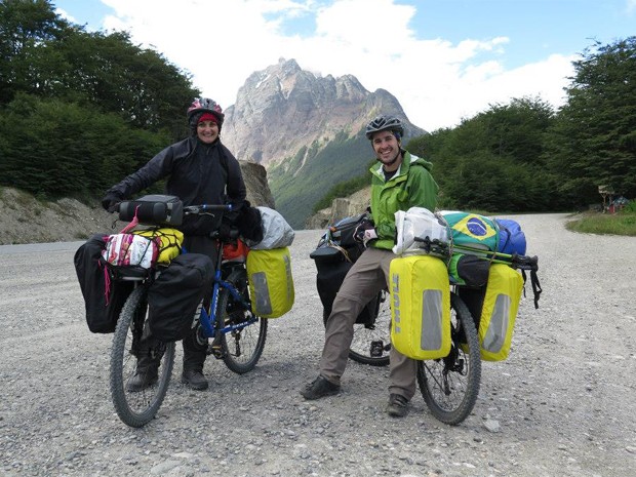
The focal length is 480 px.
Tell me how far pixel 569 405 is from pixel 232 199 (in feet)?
10.7

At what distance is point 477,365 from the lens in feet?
10.2

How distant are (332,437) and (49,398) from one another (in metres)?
2.29

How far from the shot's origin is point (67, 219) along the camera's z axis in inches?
780

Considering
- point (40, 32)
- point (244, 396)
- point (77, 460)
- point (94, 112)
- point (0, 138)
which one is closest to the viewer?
point (77, 460)

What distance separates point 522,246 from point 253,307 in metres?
2.28

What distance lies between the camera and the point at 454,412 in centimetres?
329

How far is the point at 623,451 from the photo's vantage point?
3043 millimetres

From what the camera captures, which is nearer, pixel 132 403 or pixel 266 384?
pixel 132 403

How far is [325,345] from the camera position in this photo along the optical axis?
3.86 metres

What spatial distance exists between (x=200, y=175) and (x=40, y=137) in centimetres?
1962

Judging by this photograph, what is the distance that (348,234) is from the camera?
166 inches

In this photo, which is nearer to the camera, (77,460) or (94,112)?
(77,460)

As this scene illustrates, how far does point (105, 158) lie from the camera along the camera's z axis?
75.5ft

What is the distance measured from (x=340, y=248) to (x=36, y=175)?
1964cm

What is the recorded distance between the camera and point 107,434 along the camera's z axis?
3.16 meters

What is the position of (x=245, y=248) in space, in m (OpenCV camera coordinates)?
(-0.66, 0.09, 4.39)

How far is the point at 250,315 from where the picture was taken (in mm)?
4500

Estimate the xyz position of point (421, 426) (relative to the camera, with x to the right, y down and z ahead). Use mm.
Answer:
(711, 1294, 3332)

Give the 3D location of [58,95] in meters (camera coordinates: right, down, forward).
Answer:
(-14.84, -8.17, 27.69)

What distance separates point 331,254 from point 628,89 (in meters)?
29.8

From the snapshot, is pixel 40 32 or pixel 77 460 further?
pixel 40 32

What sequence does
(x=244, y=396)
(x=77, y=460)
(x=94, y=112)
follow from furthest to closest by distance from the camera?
(x=94, y=112), (x=244, y=396), (x=77, y=460)
